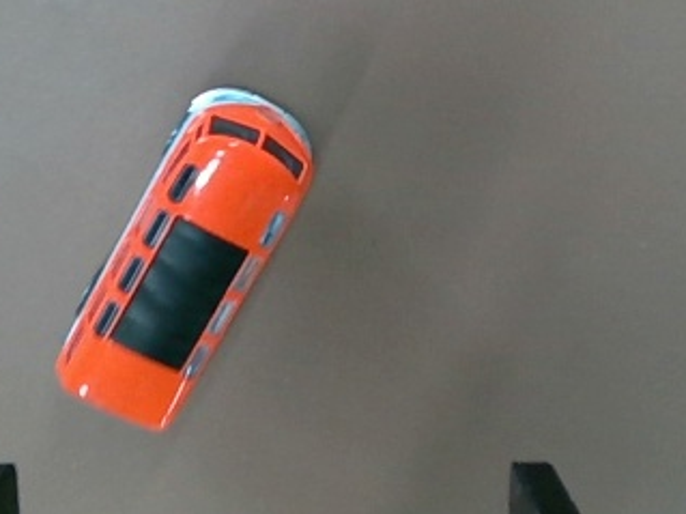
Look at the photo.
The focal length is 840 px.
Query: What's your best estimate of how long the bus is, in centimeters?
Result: around 12.7 cm
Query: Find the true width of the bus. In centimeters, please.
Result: around 4.9 cm
